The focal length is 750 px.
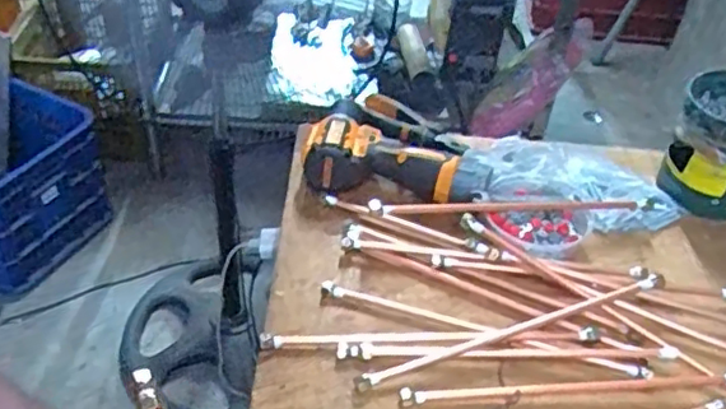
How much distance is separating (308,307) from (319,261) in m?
0.060

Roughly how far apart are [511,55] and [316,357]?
153.7cm

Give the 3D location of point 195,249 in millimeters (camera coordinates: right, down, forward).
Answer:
(-410, 109, 1819)

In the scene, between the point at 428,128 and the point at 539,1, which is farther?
the point at 539,1

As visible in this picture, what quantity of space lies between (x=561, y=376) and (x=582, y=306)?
7.0 centimetres

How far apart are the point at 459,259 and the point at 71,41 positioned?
6.258 ft

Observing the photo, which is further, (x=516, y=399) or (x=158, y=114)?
(x=158, y=114)

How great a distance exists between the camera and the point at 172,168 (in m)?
1.976

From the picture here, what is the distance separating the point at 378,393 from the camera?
64.1cm

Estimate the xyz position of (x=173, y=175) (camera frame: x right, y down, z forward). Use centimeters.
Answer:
(-50.1, -7.7, 196.6)

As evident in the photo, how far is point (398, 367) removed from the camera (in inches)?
25.80

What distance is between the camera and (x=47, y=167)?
63.97 inches

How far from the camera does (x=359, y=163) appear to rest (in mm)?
815

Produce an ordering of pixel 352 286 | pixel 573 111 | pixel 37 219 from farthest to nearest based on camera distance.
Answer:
pixel 573 111, pixel 37 219, pixel 352 286

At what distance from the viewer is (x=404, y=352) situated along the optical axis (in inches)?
26.34

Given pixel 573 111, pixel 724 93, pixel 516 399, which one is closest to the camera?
pixel 516 399

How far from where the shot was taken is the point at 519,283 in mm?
734

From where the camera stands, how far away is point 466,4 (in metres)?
1.914

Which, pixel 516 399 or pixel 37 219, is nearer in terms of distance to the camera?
pixel 516 399

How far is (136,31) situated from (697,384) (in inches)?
79.02

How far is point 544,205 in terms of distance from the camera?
31.58 inches

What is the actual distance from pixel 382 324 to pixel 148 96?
141.5cm

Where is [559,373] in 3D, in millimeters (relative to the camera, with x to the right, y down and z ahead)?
(174, 150, 661)
